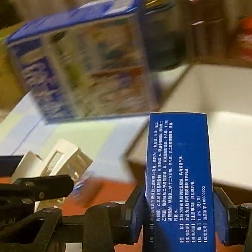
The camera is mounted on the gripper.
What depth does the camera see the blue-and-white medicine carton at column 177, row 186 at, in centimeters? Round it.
Approximately 13 cm.

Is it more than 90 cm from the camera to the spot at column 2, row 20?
Yes.

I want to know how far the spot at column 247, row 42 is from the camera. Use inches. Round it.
Approximately 22 in.

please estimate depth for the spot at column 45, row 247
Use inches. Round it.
Approximately 3 in.

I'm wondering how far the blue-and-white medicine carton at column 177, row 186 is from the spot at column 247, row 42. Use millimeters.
Approximately 536 mm.

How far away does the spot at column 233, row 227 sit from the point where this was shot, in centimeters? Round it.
Approximately 9 cm.

